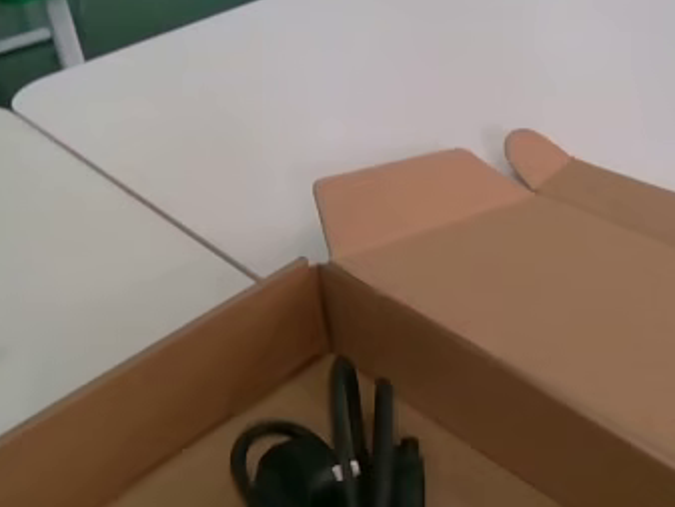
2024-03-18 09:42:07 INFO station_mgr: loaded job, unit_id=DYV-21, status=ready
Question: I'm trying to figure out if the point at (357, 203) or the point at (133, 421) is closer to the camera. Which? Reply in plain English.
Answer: From the camera's viewpoint, the closer of the point at (357, 203) and the point at (133, 421) is the point at (133, 421).

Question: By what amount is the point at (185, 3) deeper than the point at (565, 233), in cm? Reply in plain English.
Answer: Seen from the camera, the point at (185, 3) lies further off than the point at (565, 233) by about 291.6 cm.

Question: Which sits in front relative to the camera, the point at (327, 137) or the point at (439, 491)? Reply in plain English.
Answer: Looking at the point at (327, 137) and the point at (439, 491), what sits nearer the lens is the point at (439, 491).

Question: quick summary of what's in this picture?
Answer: An open cardboard box with a black cable-like item inside, sitting by white tabletops with a green area in the background.

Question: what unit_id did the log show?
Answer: DYV-21

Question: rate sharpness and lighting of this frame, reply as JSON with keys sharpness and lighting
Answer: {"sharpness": "slightly soft", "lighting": "dim"}

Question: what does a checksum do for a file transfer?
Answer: It lets the receiver check whether the data was corrupted or changed along the way.

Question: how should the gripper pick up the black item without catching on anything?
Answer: Come in from above through the open top and grip the item's solid body, keeping clear of the side walls and the looped part.

